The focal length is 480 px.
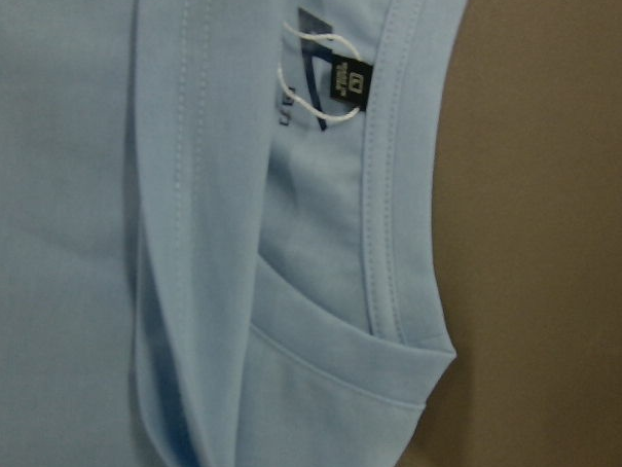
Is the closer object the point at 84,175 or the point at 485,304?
the point at 84,175

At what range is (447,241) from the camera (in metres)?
0.159

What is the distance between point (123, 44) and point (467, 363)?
0.148 meters

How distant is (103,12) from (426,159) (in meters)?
0.108

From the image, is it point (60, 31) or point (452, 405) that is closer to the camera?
point (60, 31)

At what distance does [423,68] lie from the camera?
0.513 feet

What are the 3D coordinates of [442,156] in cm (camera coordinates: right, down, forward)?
(4.4, -2.6, 15.8)

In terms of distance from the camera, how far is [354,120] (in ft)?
0.500

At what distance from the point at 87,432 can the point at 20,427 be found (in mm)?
19

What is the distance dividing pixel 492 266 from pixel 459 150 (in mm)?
41

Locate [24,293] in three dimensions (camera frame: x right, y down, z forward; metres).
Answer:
(-0.082, 0.017, 0.136)

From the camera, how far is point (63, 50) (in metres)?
0.137

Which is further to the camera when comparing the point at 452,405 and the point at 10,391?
the point at 452,405

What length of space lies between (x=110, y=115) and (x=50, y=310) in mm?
59

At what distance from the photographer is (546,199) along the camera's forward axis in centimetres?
16.4

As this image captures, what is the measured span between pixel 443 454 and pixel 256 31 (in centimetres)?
14.9

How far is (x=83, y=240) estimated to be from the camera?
0.139 metres

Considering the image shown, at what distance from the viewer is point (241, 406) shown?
0.146m

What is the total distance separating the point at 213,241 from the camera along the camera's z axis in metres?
0.145

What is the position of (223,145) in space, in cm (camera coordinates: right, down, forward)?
(-2.7, -2.7, 14.4)

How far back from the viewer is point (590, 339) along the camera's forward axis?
167 millimetres
